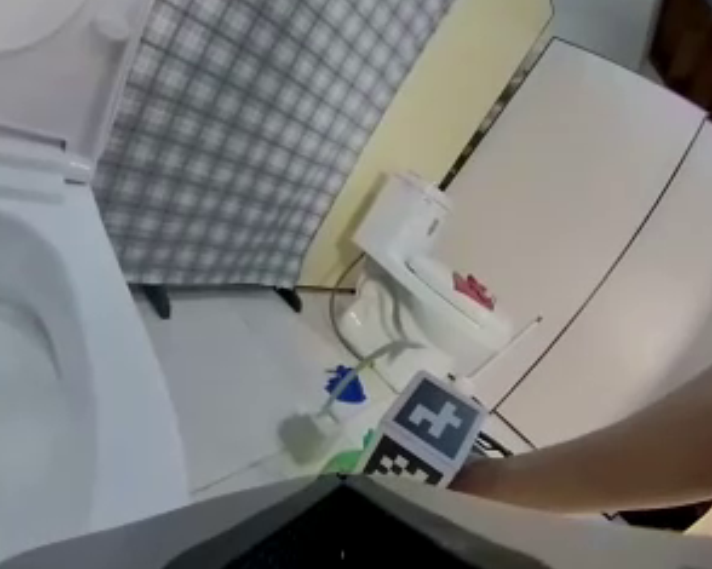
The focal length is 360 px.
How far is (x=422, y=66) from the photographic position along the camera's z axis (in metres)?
1.105

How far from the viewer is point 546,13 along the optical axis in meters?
1.398

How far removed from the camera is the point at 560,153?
154.8 cm

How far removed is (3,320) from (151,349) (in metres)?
0.226

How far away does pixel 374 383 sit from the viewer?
124.4cm

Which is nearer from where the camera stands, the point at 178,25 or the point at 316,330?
the point at 178,25

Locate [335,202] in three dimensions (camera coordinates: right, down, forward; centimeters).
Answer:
(-6.8, -28.3, 123.9)

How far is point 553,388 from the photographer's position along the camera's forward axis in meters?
1.460

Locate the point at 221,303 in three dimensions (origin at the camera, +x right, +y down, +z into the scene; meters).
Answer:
(-0.423, 0.062, 1.111)

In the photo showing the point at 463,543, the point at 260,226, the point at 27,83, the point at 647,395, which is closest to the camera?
the point at 463,543

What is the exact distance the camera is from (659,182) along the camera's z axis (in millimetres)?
1339

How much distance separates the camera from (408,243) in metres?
1.267

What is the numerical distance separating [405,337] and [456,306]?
0.847ft

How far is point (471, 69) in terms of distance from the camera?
1291 mm

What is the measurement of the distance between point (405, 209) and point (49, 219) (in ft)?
3.486

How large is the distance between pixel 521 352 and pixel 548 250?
462 mm

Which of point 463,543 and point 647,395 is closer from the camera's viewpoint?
point 463,543

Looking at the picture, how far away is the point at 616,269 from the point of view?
1.398m

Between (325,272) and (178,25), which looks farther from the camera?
(325,272)

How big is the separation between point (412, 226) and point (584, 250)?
833mm

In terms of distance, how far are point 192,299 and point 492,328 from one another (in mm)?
921

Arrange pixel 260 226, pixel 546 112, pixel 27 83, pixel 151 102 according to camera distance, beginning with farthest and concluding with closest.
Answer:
pixel 546 112 → pixel 260 226 → pixel 151 102 → pixel 27 83

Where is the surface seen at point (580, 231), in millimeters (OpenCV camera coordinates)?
(983, -230, 1487)
